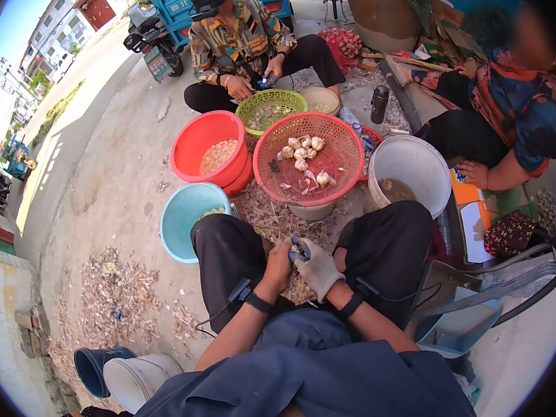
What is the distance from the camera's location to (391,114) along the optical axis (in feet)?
3.362

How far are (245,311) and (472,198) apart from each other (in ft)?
2.748

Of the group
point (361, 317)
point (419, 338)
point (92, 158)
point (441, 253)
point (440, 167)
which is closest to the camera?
point (361, 317)

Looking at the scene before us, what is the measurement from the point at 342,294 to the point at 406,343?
18.6cm

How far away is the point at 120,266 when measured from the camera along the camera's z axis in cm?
108.8

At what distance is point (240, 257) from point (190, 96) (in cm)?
78.4

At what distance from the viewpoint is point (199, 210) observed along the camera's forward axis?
917 mm

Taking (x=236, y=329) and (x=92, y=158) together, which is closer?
(x=236, y=329)

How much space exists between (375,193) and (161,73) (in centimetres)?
186.5

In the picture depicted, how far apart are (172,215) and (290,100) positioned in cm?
75.8

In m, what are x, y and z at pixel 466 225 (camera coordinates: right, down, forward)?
(0.659, 0.071, 0.526)

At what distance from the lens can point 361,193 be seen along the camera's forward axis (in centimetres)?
94.8

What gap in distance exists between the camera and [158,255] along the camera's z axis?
1045 millimetres

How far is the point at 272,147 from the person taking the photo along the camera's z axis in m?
0.754

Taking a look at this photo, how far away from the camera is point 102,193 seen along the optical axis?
134.1cm

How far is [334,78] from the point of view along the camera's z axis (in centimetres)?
87.5

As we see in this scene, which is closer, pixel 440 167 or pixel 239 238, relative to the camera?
pixel 239 238

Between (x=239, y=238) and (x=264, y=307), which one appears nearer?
(x=264, y=307)

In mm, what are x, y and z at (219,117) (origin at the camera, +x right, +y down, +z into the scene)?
(-274, -430, 923)

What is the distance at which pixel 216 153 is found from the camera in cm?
101.9

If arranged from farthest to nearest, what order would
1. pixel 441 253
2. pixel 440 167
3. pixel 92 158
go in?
1. pixel 92 158
2. pixel 441 253
3. pixel 440 167

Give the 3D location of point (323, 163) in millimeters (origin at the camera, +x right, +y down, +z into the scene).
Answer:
(167, -164, 758)

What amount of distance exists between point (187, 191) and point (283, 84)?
3.094ft
